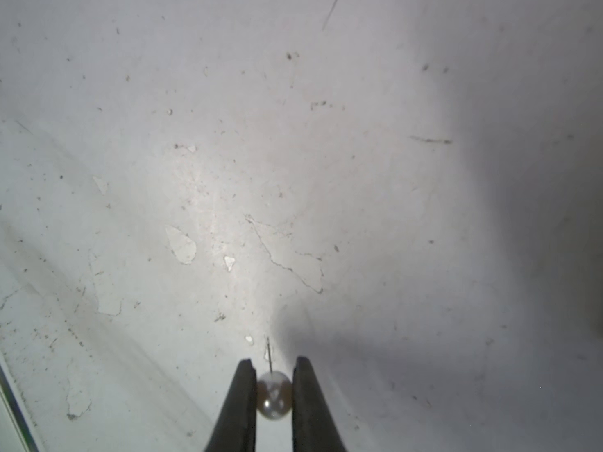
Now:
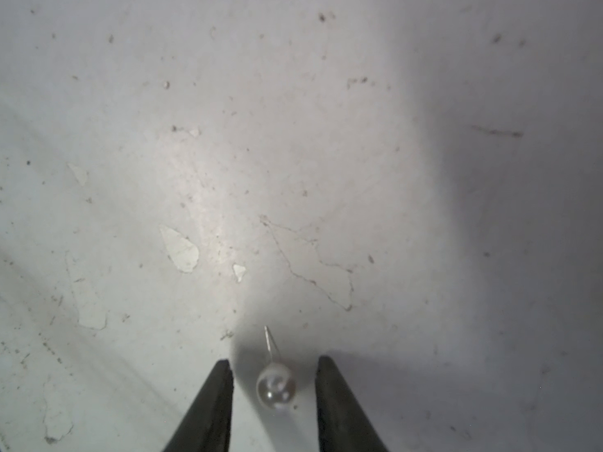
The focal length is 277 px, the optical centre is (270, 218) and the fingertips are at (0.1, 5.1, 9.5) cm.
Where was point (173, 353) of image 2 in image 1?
[175, 335]
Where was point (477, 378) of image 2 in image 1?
[432, 351]
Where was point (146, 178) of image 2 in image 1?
[154, 187]
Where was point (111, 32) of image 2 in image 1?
[128, 73]
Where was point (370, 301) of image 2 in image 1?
[337, 284]
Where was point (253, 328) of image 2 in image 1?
[242, 311]
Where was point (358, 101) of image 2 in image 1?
[320, 119]
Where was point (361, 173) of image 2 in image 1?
[325, 177]
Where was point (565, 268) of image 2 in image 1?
[497, 252]
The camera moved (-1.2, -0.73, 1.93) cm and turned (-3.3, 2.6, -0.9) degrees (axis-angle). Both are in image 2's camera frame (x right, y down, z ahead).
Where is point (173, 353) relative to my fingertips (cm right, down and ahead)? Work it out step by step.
In image 1: (175, 335)
Lens distortion: small
Without the rotation = (175, 335) rotated by (3.3, -2.6, 0.9) degrees = (161, 317)
Shift in y = 317 - 353 = -36 px
Pixels from centre = 317 - 218 = 99 px
Depth = (focal length * move down - pixels from centre * move ahead) / shift = (277 * (-0.73) - 99 * 1.93) / (-36) = (-202.21 - 191.07) / (-36) = -393.28 / (-36) = 10.9 cm
Right of the camera ≈ -3.8 cm
Down from the camera ≈ 5.0 cm
Offset = (right, down, depth) - fingertips = (-3.8, 5.0, 10.9) - (0.1, 5.1, 9.5) = (-3.9, -0.1, 1.4) cm
Between the fingers? maybe
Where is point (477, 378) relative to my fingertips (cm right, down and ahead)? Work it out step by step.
In image 1: (432, 351)
Lens distortion: small
Without the rotation = (432, 351) rotated by (3.3, -2.6, 0.9) degrees = (410, 331)
Shift in x = 410 - 477 = -67 px
Pixels from centre = 410 - 270 = 140 px
Depth = (focal length * move right - pixels from centre * move ahead) / shift = (277 * (-1.2) - 140 * 1.93) / (-67) = (-332.4 - 270.2) / (-67) = -602.6 / (-67) = 9.0 cm
Right of the camera ≈ 6.7 cm
Down from the camera ≈ 4.9 cm
Offset = (right, down, depth) - fingertips = (6.7, 4.9, 9.0) - (0.1, 5.1, 9.5) = (6.6, -0.2, -0.5) cm
Between the fingers? no
